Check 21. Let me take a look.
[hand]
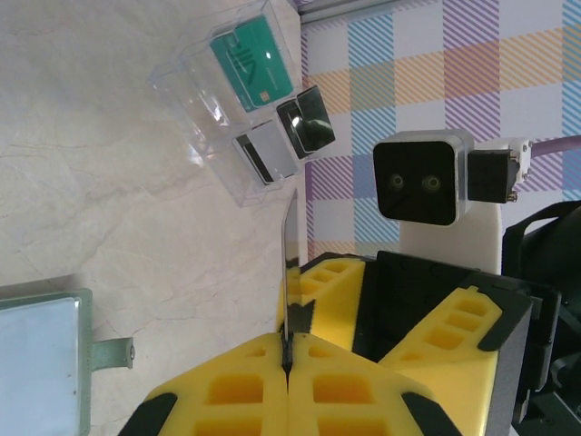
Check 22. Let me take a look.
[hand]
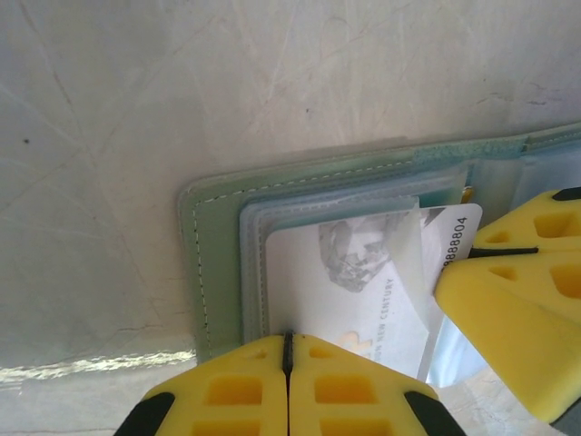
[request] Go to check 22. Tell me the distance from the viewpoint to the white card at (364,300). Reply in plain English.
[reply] Estimated at 3.8 inches.
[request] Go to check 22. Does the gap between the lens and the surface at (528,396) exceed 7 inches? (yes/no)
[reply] no
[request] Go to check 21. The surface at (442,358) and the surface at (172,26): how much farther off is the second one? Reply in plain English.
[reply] Around 9.9 inches deeper.
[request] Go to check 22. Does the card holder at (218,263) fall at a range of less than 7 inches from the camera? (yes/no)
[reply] yes
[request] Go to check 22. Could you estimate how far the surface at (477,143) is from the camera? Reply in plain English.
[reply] The surface at (477,143) sits about 3.9 inches away.
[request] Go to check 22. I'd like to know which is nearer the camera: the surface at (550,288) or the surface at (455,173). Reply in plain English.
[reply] The surface at (550,288), by the look of it.
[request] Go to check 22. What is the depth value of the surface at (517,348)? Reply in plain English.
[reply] Maybe 3.3 inches.
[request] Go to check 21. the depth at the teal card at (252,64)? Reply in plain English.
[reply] 14.1 inches or so.
